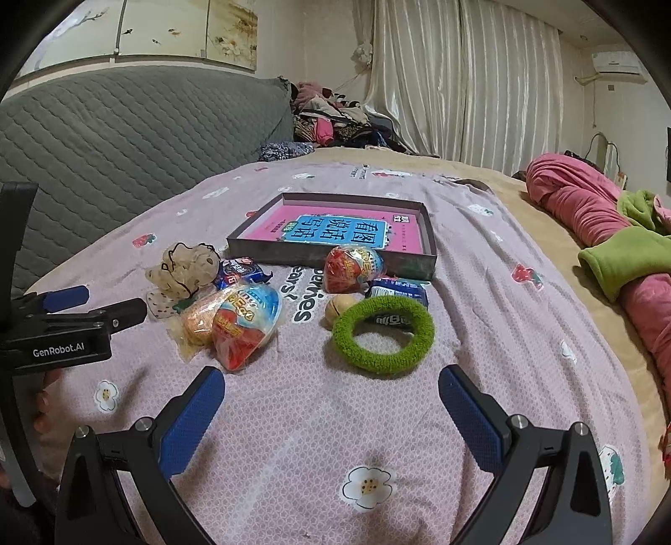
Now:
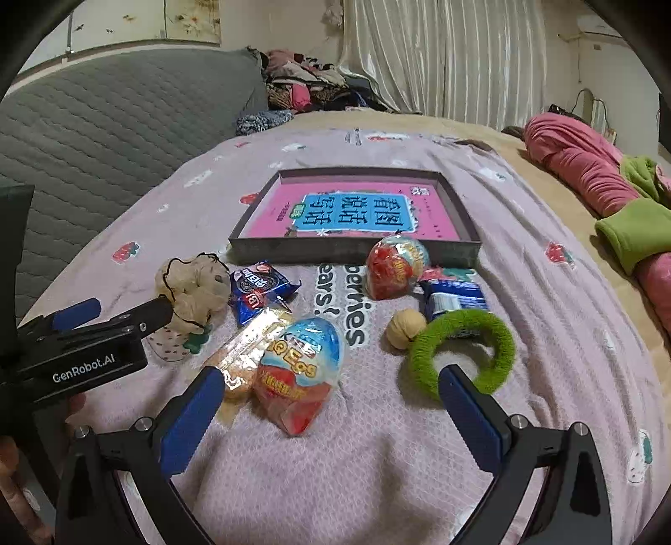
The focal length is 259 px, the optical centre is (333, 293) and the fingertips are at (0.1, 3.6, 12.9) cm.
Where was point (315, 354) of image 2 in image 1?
[255, 305]
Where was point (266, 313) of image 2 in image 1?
[236, 286]
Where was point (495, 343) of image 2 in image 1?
[415, 326]
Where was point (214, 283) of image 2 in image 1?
[206, 263]
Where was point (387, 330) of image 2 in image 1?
[325, 309]
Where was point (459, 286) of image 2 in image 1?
[401, 285]
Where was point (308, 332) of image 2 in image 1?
[255, 290]
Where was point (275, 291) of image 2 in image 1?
[250, 276]
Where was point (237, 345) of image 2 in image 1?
[208, 302]
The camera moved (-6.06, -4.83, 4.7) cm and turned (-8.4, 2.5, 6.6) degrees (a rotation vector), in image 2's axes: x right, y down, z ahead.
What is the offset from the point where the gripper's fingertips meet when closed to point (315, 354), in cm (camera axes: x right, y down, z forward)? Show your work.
Match in image 1: (255, 305)
Lens distortion: small
Without the rotation = (255, 305) rotated by (8.4, -2.5, -6.6) degrees = (242, 277)
Shift in y = 277 - 354 = -77 px
Pixels from centre = 277 - 293 = -16 px
Depth = (focal length * move down - pixels from centre * move ahead) / shift = (259 * (-4.83) - (-16) * 4.7) / (-77) = (-1250.97 - (-75.2)) / (-77) = -1175.77 / (-77) = 15.3 cm
Right of the camera = (x - centre x) * depth / focal length = (315 - 333) * 15.3 / 259 = -1.1 cm
Down from the camera = (y - centre y) * depth / focal length = (354 - 293) * 15.3 / 259 = 3.6 cm
From the fingertips = (right, down, depth) - fingertips = (-1.1, 3.6, 15.3) - (0.1, 3.6, 12.9) = (-1.2, 0.0, 2.4) cm
Between the fingers? no
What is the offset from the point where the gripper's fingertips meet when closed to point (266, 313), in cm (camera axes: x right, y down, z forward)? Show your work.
Match in image 1: (236, 286)
Lens distortion: small
Without the rotation = (236, 286) rotated by (8.4, -2.5, -6.6) degrees = (219, 259)
Shift in y = 259 - 313 = -54 px
Pixels from centre = 259 - 293 = -34 px
Depth = (focal length * move down - pixels from centre * move ahead) / shift = (259 * (-4.83) - (-34) * 4.7) / (-54) = (-1250.97 - (-159.8)) / (-54) = -1091.17 / (-54) = 20.2 cm
Right of the camera = (x - centre x) * depth / focal length = (266 - 333) * 20.2 / 259 = -5.2 cm
Down from the camera = (y - centre y) * depth / focal length = (313 - 293) * 20.2 / 259 = 1.6 cm
From the fingertips = (right, down, depth) - fingertips = (-5.2, 1.6, 20.2) - (0.1, 3.6, 12.9) = (-5.3, -2.0, 7.3) cm
Between the fingers? no
